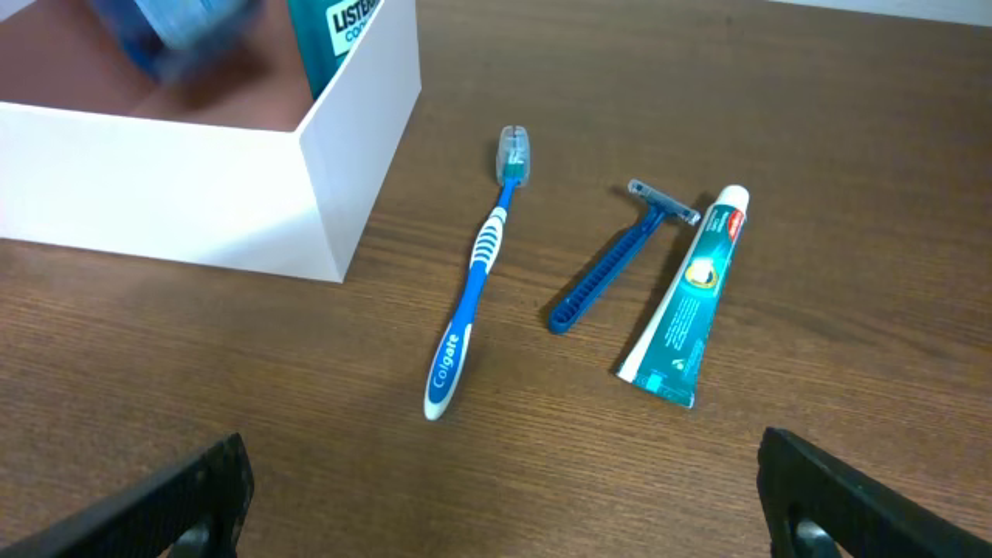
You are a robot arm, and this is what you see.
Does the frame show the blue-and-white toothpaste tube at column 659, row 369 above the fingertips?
yes

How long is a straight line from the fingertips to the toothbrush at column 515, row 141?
around 24 cm

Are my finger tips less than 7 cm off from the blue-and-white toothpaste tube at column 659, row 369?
no

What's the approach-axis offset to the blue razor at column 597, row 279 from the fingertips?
around 17 cm

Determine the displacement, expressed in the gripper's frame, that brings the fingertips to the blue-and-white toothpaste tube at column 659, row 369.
8 cm right / 6 cm down / 12 cm forward

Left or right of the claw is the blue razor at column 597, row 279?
right

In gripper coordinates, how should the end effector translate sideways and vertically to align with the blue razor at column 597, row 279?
5 cm right / 4 cm down

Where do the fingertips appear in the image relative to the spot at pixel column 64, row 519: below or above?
above

